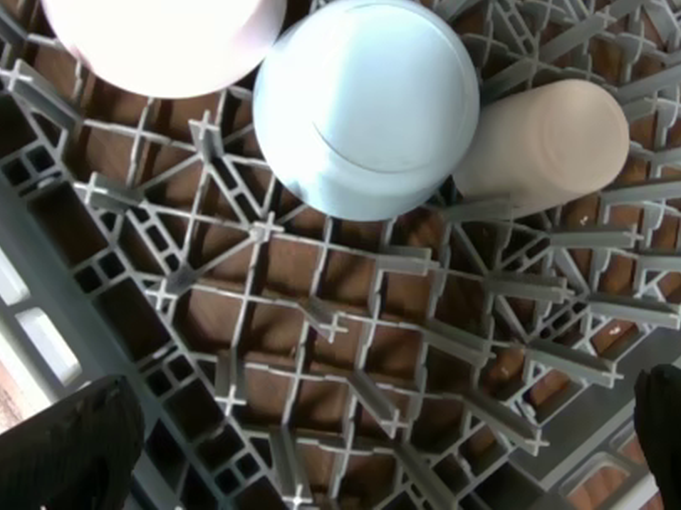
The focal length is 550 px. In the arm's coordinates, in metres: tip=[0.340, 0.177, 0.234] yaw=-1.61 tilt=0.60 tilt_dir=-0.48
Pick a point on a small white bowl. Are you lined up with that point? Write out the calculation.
Small white bowl: at (366, 98)
Spot straight below the gripper: (263, 297)
Error right in the picture ≈ 0.036 m
Error up in the picture ≈ 0.097 m
Picture right, in the arm's axes = (cos(yaw), sin(yaw)) = (cos(-1.61), sin(-1.61)) = (-0.039, -0.999)
Picture up, in the arm's axes = (-sin(yaw), cos(yaw)) = (0.999, -0.039)
Move = error right * picture right + error up * picture up = 0.036 * (-0.039, -0.999) + 0.097 * (0.999, -0.039) = (0.095, -0.040) m
Goal = tip + move = (0.340, 0.177) + (0.095, -0.040) = (0.435, 0.137) m
Distance to move = sqrt(0.095^2 + (-0.040)^2) = 0.103 m
Lined up (within 0.02 m)? 0.103 >= 0.02, so no
